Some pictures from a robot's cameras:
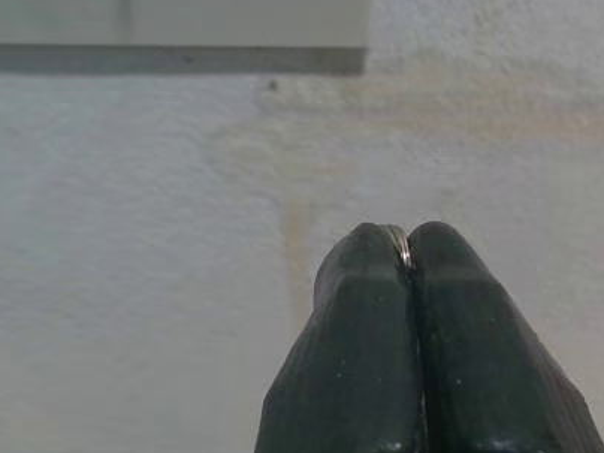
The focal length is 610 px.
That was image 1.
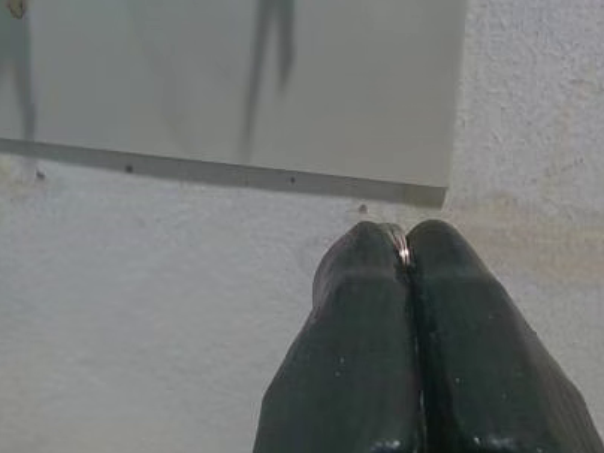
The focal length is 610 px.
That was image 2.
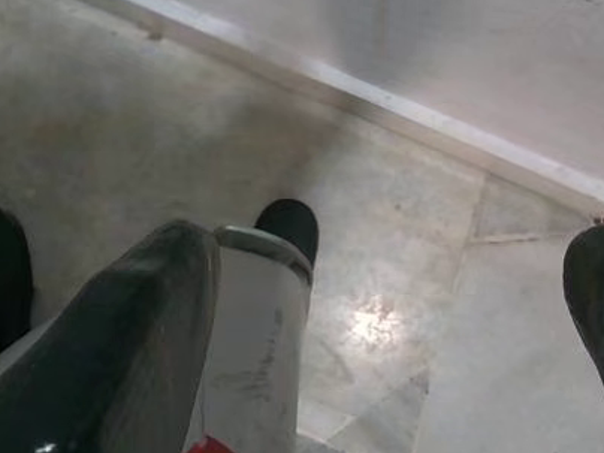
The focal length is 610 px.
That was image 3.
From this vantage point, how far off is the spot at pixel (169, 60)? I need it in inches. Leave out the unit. 23.8
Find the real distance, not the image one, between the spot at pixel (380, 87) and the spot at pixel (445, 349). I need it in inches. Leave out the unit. 11.3
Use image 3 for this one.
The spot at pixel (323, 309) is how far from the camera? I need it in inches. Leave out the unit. 24.6
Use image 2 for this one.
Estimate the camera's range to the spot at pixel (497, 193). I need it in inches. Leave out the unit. 9.3
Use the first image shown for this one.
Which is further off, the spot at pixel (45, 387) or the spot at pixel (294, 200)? spot at pixel (45, 387)
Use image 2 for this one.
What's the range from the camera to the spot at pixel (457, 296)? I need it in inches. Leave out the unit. 2.8
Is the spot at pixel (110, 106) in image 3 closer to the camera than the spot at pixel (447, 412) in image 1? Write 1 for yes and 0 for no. 0
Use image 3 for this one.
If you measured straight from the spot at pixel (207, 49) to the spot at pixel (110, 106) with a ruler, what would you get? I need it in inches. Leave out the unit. 4.9
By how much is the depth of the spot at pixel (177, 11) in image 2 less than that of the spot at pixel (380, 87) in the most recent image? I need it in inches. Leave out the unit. 9.4
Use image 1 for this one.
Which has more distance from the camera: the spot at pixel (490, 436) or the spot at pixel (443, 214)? spot at pixel (443, 214)
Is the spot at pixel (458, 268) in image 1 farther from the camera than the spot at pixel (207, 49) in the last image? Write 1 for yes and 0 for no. 0
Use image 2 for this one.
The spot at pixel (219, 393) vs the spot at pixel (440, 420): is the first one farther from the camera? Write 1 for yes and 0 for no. 1
